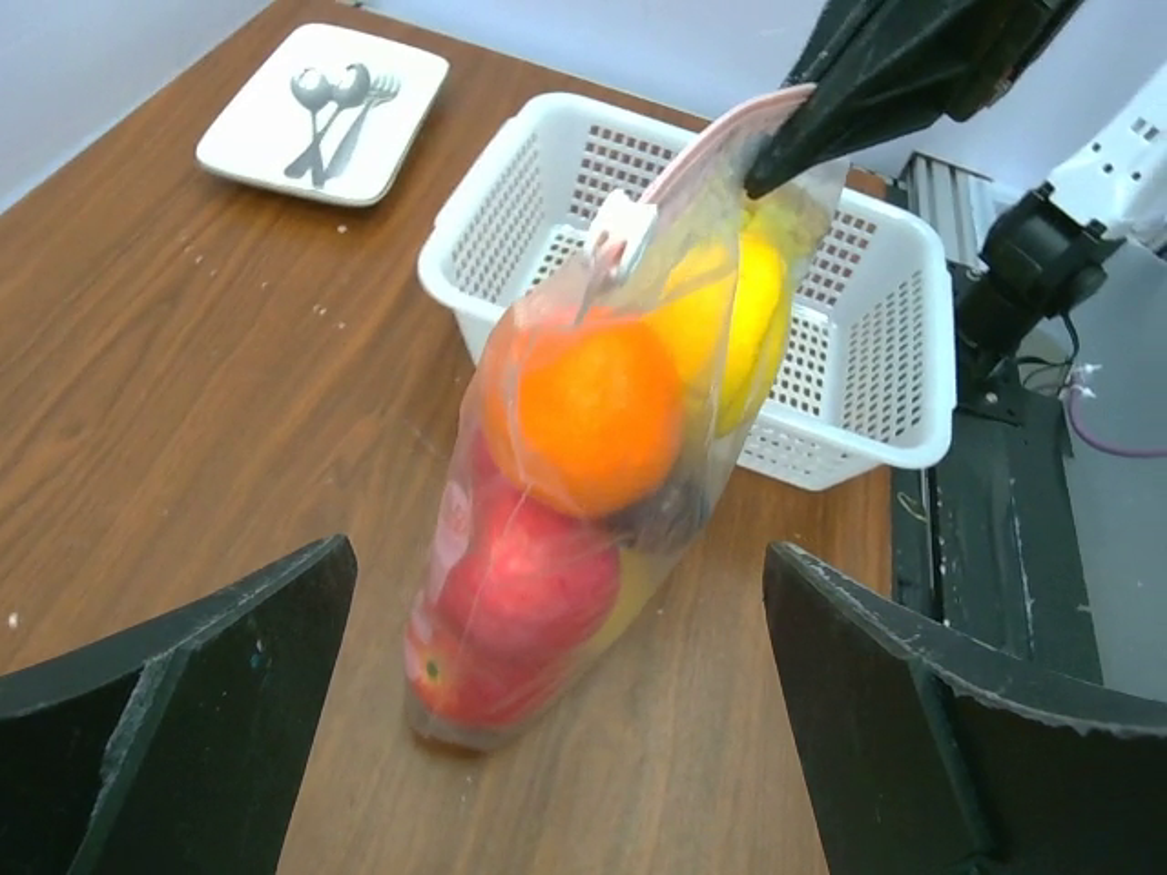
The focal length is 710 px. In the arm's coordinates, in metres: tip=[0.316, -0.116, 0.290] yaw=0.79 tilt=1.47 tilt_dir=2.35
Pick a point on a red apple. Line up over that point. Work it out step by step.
Red apple: pixel (533, 587)
Where the gripper would land: (496, 800)
Offset right in the image ≈ 0.002 m
Offset up in the image ≈ 0.043 m
Image right, in the arm's axes = (cos(yaw), sin(yaw)) = (cos(0.79), sin(0.79)) = (0.704, 0.710)
Image up, in the arm's axes = (-sin(yaw), cos(yaw)) = (-0.710, 0.704)
Move = offset right · image right + offset up · image up = 0.002 · (0.704, 0.710) + 0.043 · (-0.710, 0.704) = (-0.029, 0.032) m
Goal = tip + move = (0.316, -0.116) + (-0.029, 0.032) = (0.287, -0.084) m
Length of the move = √((-0.029)² + 0.032²) = 0.043 m
Lined up before moving (within 0.02 m)? 0.043 ≥ 0.02, so no
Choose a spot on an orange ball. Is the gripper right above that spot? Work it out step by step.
Orange ball: pixel (580, 400)
Where the gripper would land: (496, 800)
Offset right in the image ≈ 0.010 m
Offset up in the image ≈ 0.076 m
Image right, in the arm's axes = (cos(yaw), sin(yaw)) = (cos(0.79), sin(0.79)) = (0.704, 0.710)
Image up, in the arm's axes = (-sin(yaw), cos(yaw)) = (-0.710, 0.704)
Move = offset right · image right + offset up · image up = 0.010 · (0.704, 0.710) + 0.076 · (-0.710, 0.704) = (-0.047, 0.061) m
Goal = tip + move = (0.316, -0.116) + (-0.047, 0.061) = (0.269, -0.055) m
Length of the move = √((-0.047)² + 0.061²) = 0.077 m
Lined up (within 0.02 m)? 0.077 ≥ 0.02, so no
